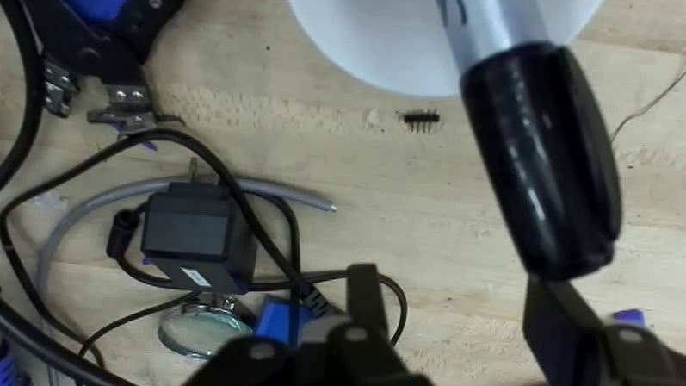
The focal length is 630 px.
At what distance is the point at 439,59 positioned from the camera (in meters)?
0.153

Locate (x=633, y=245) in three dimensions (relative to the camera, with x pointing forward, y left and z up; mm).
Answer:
(317, -146, -27)

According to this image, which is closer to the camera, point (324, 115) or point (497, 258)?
point (324, 115)

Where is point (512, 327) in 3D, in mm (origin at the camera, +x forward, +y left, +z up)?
(376, -102, -82)

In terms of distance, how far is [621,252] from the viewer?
321mm

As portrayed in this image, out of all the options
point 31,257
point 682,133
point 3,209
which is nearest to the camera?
point 682,133

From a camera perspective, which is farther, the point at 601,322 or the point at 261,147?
the point at 261,147

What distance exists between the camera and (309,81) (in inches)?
10.39

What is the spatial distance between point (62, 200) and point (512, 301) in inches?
9.86

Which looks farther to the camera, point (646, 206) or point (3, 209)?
point (3, 209)

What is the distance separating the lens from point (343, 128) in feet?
0.918

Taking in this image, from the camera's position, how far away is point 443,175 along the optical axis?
294 millimetres

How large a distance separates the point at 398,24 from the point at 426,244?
0.636ft

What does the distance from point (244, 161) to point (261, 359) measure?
193mm

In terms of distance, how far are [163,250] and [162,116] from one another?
0.196ft

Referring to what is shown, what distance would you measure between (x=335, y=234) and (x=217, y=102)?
3.74 inches

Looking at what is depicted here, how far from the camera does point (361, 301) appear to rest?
0.464 ft

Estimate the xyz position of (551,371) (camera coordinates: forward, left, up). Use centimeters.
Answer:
(14.7, -4.9, -4.2)

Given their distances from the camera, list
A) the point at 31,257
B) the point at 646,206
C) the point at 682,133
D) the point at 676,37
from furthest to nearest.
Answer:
the point at 31,257 > the point at 646,206 > the point at 682,133 > the point at 676,37

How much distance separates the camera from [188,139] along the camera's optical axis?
28.0 centimetres

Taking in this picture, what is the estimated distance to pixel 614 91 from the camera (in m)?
0.255

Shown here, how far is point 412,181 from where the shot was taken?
298mm

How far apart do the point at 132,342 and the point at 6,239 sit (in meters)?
0.113
